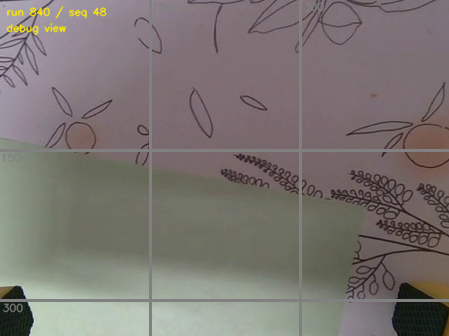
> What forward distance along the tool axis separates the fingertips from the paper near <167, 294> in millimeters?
9 mm
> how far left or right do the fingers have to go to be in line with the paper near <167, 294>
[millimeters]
Left: 13 mm
